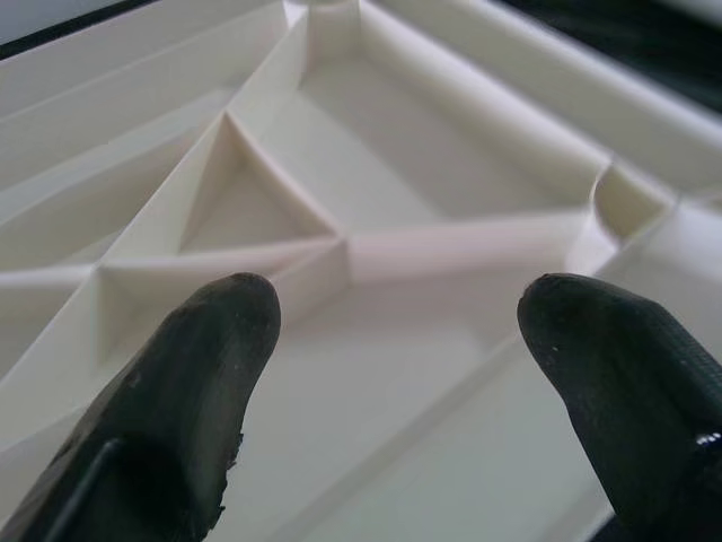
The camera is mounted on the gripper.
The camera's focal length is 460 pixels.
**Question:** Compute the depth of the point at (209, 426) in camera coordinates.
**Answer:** around 65 mm

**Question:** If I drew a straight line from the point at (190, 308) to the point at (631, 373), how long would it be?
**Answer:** around 68 mm

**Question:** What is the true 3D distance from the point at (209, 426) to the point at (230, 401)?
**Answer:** around 8 mm

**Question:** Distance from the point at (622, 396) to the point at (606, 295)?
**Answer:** around 17 mm

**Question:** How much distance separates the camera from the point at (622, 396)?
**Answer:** around 69 mm

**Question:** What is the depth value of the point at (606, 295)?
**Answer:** around 77 mm

